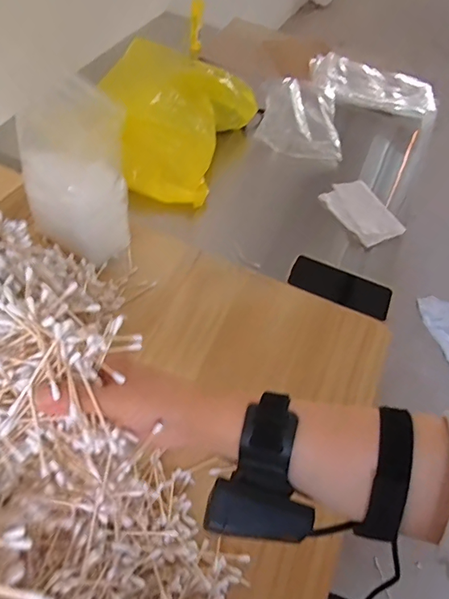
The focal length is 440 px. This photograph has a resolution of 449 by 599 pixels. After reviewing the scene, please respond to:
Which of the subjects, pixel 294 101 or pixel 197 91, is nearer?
pixel 197 91

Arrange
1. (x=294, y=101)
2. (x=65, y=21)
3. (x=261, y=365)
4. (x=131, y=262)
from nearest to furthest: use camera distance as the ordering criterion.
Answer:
(x=261, y=365) → (x=131, y=262) → (x=294, y=101) → (x=65, y=21)

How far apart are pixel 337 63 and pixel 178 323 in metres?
0.972

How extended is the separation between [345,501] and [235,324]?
0.999 feet

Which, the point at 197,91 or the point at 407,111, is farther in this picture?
the point at 407,111

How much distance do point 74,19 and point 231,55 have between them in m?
0.646

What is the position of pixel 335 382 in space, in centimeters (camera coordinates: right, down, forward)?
(13.7, 10.3, 55.0)

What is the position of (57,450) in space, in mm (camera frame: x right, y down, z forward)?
(-119, 108, 317)

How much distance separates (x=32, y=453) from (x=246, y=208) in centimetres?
77.3

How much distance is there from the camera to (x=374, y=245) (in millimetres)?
779

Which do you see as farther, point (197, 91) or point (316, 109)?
point (316, 109)

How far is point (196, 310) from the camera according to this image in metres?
0.588

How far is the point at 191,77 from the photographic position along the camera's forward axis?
0.851m

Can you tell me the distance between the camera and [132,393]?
12.37 inches

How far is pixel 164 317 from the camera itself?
585mm

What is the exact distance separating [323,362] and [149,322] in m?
0.230

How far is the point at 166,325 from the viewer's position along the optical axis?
58.4 cm

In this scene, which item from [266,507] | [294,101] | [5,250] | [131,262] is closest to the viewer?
[266,507]

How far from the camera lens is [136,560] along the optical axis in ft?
1.231

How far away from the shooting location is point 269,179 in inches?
38.14

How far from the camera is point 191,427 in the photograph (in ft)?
1.050

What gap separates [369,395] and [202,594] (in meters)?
0.290

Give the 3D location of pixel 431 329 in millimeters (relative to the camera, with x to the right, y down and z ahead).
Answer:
(604, 87, 1291)
